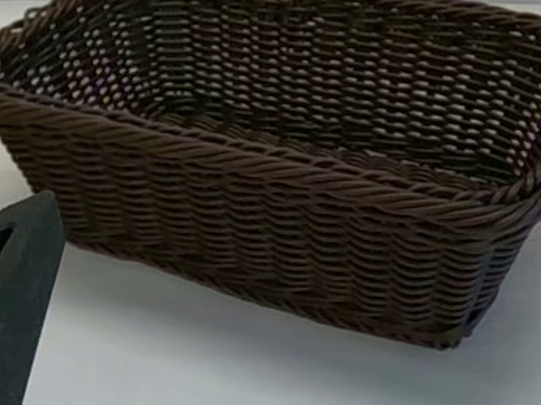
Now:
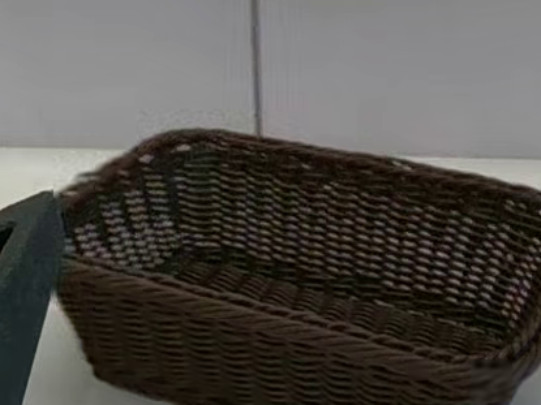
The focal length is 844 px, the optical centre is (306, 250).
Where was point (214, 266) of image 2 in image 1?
[186, 116]
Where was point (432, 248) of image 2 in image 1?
[429, 89]
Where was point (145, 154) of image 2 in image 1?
out of view
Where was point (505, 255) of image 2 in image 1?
[511, 95]
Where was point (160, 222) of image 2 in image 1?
[125, 67]
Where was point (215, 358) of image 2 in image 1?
[186, 208]
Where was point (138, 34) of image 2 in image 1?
out of view
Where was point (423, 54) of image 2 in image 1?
out of view
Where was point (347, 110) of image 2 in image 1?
out of view
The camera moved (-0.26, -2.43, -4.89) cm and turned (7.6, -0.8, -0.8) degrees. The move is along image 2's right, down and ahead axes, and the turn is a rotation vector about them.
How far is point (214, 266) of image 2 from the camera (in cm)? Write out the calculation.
In image 1: (186, 116)
Lens distortion: small
With the camera's turn undone = (186, 116) rotated by (-7.6, 0.8, 0.8) degrees = (200, 228)
Parallax in y = 228 − 266 = -38 px
Pixels from centre = 228 − 250 = -22 px
Depth = (focal length × move down − pixels from centre × move ahead) ÷ parallax = (844 × (-2.43) − (-22) × (-4.89)) ÷ (-38) = (-2050.92 − 107.58) ÷ (-38) = -2158.5 ÷ (-38) = 56.8 cm
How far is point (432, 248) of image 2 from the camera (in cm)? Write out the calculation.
In image 1: (429, 89)
Lens distortion: small
With the camera's turn undone = (429, 89) rotated by (-7.6, 0.8, 0.8) degrees = (440, 204)
Parallax in y = 204 − 248 = -44 px
Pixels from centre = 204 − 250 = -46 px
Depth = (focal length × move down − pixels from centre × move ahead) ÷ parallax = (844 × (-2.43) − (-46) × (-4.89)) ÷ (-44) = (-2050.92 − 224.94) ÷ (-44) = -2275.86 ÷ (-44) = 51.7 cm
